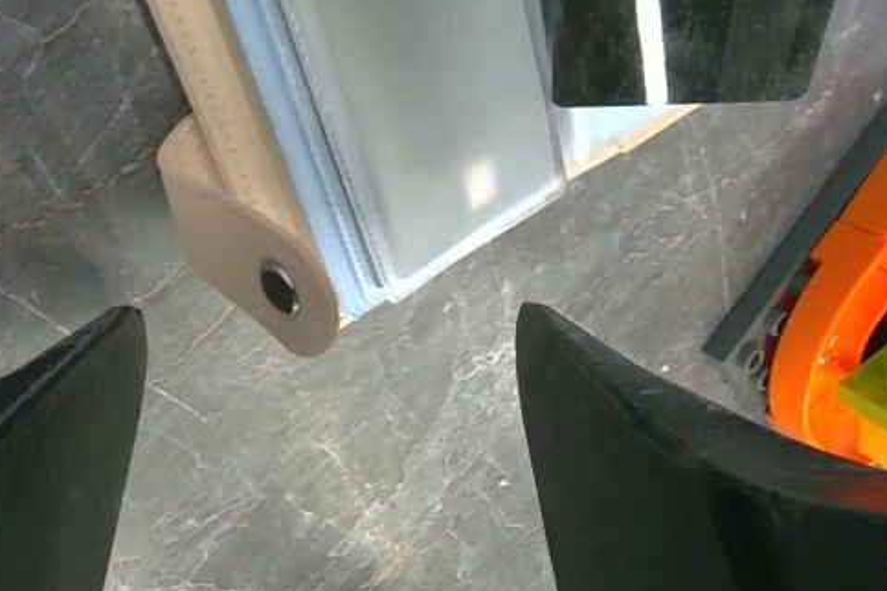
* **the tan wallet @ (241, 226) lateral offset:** 13 millimetres left
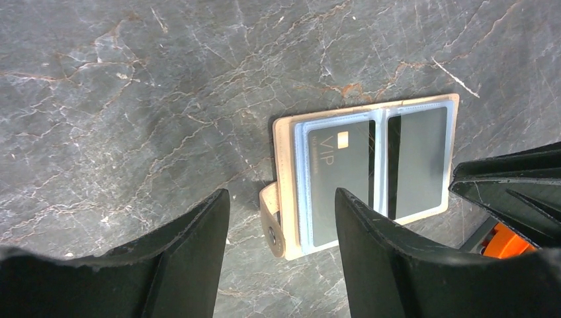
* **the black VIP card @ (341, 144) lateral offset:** 40 millimetres right
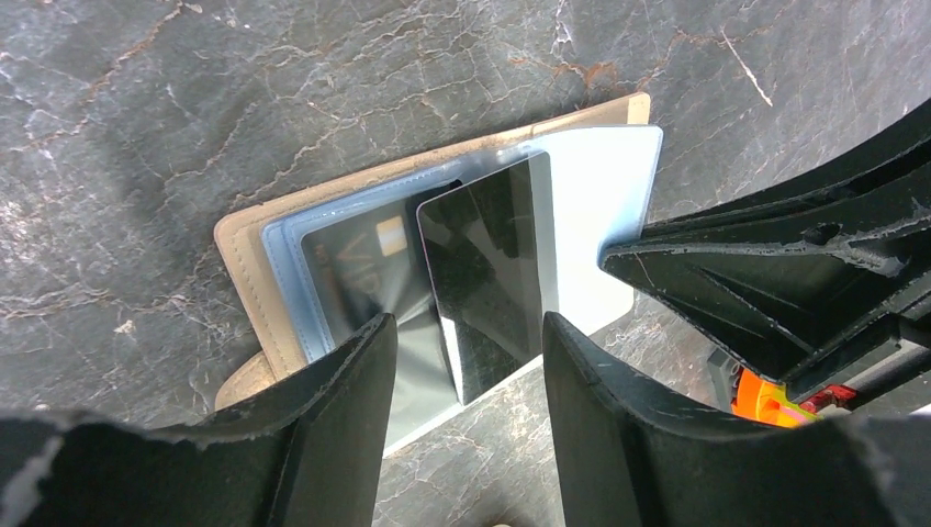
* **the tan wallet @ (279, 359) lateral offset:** 56 millimetres left
